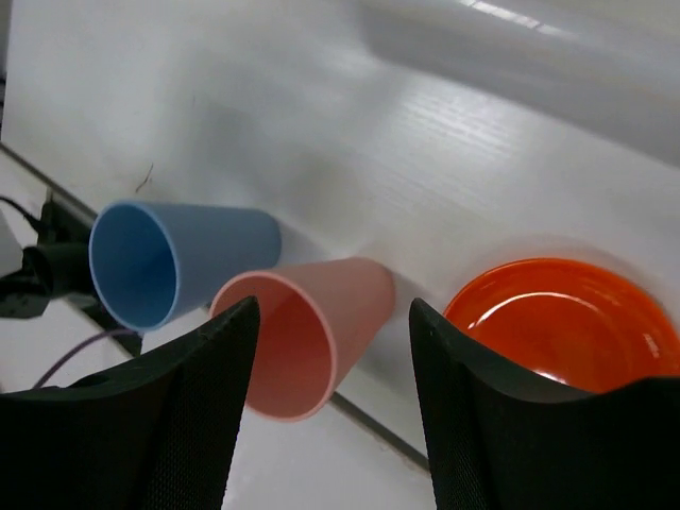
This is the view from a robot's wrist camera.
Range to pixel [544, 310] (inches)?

Pixel [544, 310] sits about 10.8 inches away.

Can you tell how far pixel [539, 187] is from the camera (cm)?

I'd estimate 27.1 centimetres.

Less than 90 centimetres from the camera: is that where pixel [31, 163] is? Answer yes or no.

Yes

